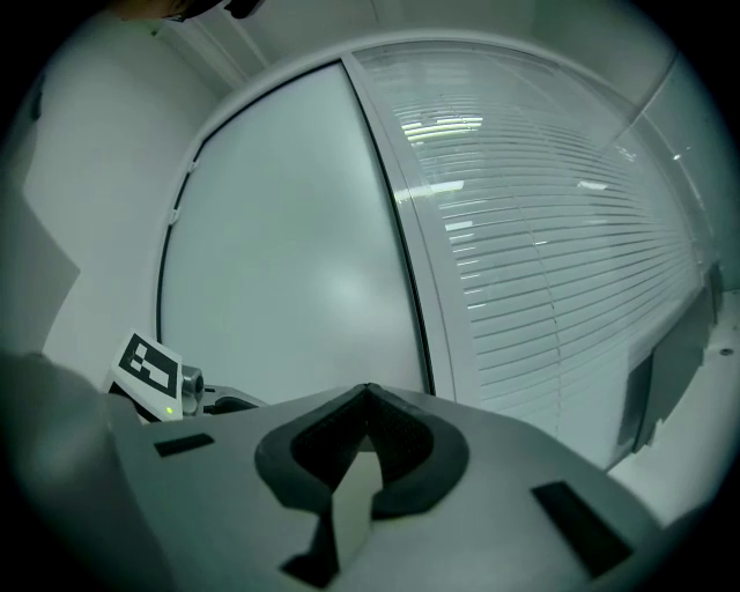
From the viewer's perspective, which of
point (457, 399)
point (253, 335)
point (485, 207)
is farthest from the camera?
point (253, 335)

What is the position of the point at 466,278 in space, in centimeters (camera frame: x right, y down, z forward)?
(12.9, -2.4, 21.3)

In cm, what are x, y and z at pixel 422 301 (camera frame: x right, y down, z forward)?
(6.5, 0.6, 20.9)

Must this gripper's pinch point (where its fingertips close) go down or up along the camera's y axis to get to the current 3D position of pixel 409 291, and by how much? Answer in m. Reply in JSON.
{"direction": "up", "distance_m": 0.059}

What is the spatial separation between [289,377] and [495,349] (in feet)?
1.04

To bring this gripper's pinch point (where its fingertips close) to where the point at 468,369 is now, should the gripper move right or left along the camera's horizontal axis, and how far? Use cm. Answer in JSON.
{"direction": "right", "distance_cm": 12.5}

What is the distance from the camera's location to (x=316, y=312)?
27.0 centimetres

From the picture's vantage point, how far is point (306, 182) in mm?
311

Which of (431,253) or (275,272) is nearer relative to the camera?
(431,253)

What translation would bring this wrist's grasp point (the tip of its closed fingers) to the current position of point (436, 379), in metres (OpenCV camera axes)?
(0.088, 0.048, 0.085)

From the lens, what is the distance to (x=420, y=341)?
23.1cm

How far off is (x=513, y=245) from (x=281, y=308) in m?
0.38

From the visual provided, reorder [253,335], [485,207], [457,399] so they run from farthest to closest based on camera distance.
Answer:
[253,335]
[485,207]
[457,399]

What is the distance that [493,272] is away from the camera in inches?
8.18

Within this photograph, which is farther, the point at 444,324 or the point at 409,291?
the point at 409,291

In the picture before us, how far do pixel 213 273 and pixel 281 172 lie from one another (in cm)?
29.6

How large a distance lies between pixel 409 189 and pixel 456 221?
0.08 meters

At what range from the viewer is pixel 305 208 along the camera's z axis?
0.987ft

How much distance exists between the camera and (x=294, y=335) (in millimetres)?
274

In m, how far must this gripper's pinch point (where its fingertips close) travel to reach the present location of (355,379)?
0.15

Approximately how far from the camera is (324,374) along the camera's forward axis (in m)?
0.26

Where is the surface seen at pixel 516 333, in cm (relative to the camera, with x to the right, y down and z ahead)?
(19.8, 5.0, 19.2)

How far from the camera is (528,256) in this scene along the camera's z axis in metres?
0.20

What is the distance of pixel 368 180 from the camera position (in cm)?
27.9

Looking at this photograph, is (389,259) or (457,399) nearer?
(457,399)

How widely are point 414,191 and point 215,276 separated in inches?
18.44

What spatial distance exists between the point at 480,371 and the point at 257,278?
1.328ft
